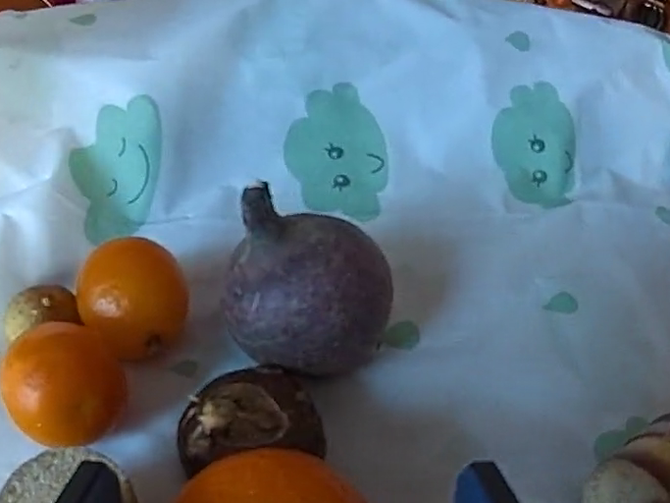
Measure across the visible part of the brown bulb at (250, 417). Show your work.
True span ≈ 3.6 cm
Endpoints: (177, 429), (315, 408)
Apparent span = √((315 - 177)² + (429 - 408)²) = 140 px
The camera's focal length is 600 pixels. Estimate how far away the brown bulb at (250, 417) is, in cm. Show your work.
Depth = focal length · true span / apparent span = 600 · 3.6 / 140 = 15.4 cm
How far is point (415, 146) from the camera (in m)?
0.25
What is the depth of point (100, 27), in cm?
24.9
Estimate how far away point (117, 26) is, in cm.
25.0
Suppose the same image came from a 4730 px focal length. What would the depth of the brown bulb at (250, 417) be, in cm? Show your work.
Depth = focal length · true span / apparent span = 4730 · 3.6 / 140 = 121.6 cm
